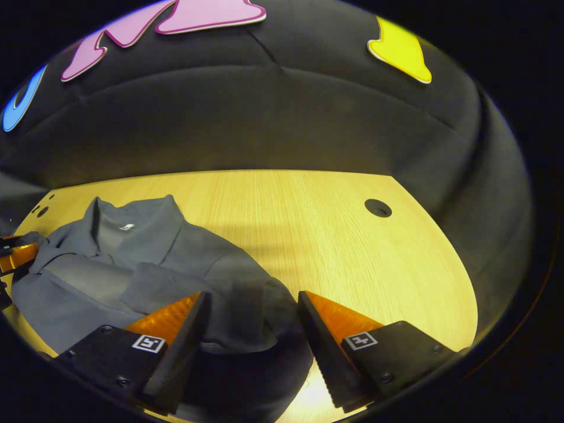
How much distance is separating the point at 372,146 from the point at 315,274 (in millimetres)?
315

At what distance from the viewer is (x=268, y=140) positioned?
31.1 cm

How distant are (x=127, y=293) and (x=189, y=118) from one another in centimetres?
29.8

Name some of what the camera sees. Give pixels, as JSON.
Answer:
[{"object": "sleeve", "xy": [88, 276]}]

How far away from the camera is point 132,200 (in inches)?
10.35

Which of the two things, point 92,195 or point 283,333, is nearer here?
point 283,333

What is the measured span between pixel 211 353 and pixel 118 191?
380 millimetres

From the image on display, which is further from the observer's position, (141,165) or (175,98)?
(141,165)

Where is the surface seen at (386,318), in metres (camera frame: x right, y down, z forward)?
(0.121, 0.126, 0.149)

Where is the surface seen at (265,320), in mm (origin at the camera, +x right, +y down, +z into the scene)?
(-10, 106, 136)

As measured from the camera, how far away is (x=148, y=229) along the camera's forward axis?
0.671 ft

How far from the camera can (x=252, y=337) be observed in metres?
0.120

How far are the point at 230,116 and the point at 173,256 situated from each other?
0.249m

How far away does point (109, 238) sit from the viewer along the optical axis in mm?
189

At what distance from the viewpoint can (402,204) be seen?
32.7cm

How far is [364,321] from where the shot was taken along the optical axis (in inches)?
3.53

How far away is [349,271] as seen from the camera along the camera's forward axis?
20.0cm
